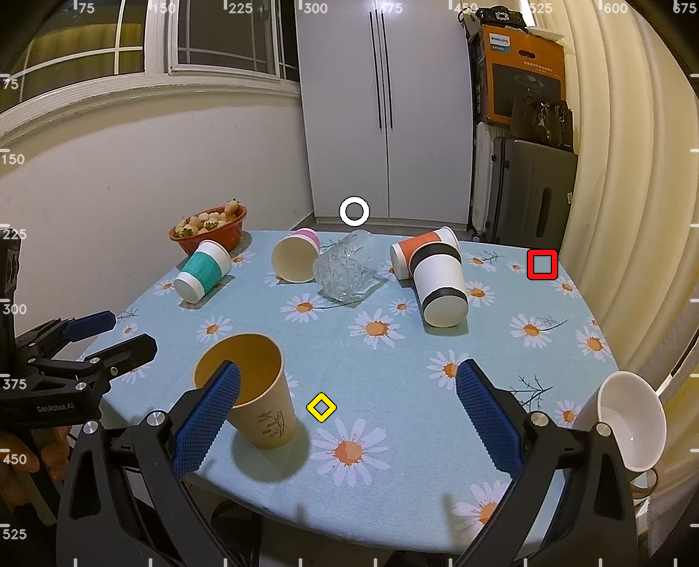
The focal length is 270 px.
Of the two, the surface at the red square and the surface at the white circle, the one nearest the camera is the surface at the red square.
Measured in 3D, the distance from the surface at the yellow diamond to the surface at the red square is 45 centimetres.
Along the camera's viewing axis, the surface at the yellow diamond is 23 centimetres out.
